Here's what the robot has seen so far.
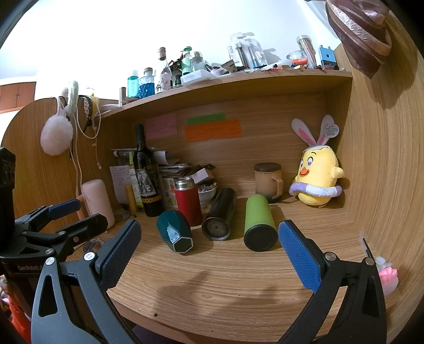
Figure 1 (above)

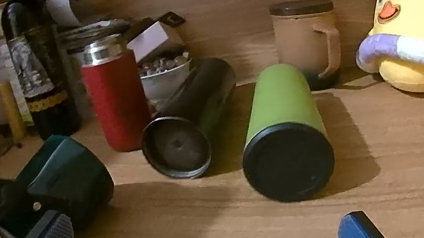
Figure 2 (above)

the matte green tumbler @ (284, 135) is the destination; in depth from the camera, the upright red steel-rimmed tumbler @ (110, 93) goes closer
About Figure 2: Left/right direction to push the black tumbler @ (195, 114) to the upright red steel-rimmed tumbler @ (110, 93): left.
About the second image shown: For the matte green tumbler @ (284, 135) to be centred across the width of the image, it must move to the left.
